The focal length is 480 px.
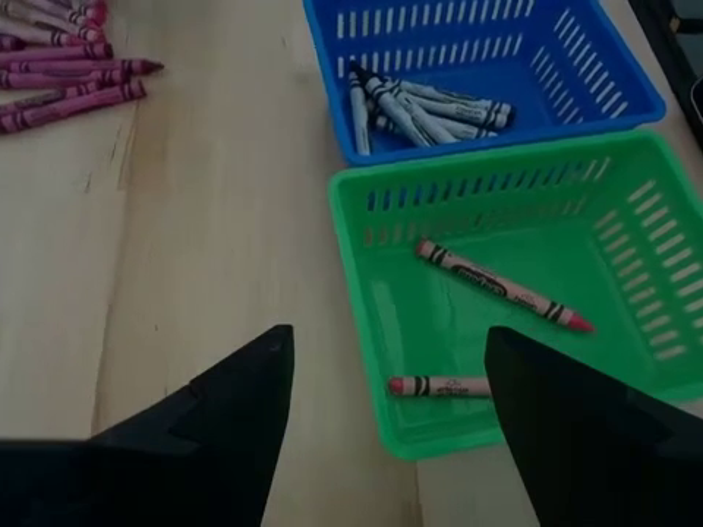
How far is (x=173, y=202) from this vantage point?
252 mm

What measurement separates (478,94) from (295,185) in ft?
0.416

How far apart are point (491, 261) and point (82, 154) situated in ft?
0.755

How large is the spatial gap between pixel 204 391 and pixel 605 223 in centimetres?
23.1

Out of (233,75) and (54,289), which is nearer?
(54,289)

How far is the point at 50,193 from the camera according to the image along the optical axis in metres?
0.251

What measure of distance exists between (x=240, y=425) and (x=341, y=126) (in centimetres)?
16.1

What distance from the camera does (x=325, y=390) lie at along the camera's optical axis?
0.212 metres

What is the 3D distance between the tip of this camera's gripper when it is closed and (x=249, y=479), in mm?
46

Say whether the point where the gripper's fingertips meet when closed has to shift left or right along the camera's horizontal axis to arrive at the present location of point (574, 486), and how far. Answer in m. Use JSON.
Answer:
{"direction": "right", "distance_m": 0.025}

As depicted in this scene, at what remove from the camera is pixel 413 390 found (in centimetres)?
20.5

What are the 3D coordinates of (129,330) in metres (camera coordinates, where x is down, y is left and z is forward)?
(0.031, 0.103, 0.220)

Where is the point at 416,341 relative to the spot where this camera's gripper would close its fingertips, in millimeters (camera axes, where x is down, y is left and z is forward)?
(16, -20, 112)

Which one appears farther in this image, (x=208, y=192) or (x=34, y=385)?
(x=208, y=192)

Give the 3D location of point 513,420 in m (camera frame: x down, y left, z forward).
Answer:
(0.031, -0.032, 0.093)

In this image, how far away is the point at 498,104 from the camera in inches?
10.89

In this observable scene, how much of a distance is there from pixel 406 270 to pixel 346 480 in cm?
10.1

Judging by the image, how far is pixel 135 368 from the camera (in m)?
0.212

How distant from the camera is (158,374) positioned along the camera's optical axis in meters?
0.212

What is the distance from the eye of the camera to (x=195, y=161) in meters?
0.264

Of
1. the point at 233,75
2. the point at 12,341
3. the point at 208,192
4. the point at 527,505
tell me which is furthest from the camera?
the point at 233,75

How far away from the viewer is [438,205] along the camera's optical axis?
0.726 ft

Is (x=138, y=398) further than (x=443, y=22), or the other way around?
(x=443, y=22)

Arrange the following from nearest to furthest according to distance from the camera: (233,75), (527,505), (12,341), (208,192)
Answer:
(527,505) → (12,341) → (208,192) → (233,75)

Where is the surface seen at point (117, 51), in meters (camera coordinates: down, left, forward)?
(-0.134, 0.148, 0.300)

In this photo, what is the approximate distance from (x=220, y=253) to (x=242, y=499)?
0.180 metres

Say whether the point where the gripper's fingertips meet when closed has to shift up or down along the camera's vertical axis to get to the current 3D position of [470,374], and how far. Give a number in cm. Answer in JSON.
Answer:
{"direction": "down", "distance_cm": 3.0}
